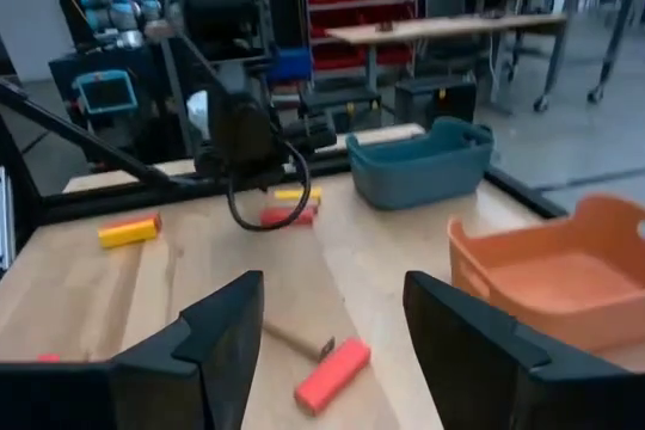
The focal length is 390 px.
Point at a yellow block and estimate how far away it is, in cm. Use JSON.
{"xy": [135, 232], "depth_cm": 54.1}
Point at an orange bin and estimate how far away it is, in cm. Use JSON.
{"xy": [573, 274], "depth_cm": 41.6}
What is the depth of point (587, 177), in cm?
229.1
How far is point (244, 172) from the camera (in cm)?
42.1
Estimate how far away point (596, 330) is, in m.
0.306
